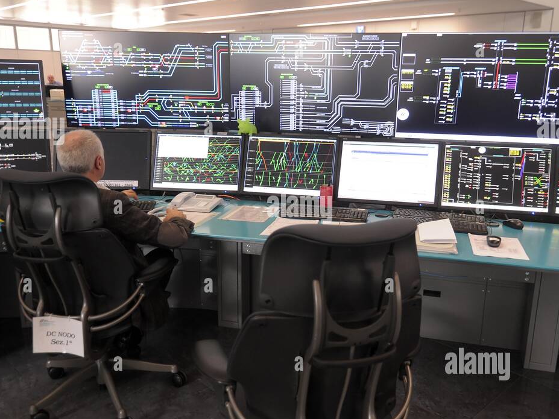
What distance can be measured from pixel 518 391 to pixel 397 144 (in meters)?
1.41

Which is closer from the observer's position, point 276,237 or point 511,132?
point 276,237

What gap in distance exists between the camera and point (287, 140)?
2.89 meters

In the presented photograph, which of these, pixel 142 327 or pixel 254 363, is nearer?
pixel 254 363

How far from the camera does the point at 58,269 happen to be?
75.9 inches

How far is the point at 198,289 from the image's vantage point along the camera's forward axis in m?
3.18

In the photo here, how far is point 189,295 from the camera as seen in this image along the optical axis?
3.21 metres

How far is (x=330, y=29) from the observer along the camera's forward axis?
12.2 m

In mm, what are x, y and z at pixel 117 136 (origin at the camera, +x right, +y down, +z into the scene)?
(-995, -447, 3072)

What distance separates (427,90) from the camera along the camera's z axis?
2657mm

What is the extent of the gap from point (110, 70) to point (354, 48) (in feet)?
4.81

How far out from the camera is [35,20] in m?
13.5

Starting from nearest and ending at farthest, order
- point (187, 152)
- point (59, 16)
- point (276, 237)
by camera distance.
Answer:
point (276, 237) → point (187, 152) → point (59, 16)

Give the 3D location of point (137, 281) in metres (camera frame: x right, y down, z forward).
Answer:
(-0.58, 0.30, 2.01)

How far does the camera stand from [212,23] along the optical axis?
1373 centimetres

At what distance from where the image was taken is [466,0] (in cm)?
734

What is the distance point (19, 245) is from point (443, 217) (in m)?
1.93

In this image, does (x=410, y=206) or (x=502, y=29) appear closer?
(x=410, y=206)

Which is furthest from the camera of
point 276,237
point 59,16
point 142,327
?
point 59,16

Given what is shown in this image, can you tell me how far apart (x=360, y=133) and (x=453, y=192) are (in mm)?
623

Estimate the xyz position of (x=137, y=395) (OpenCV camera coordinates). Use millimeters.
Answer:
(-683, 898, 2329)

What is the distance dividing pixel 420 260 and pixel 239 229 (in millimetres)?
863

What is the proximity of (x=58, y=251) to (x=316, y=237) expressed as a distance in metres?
1.20
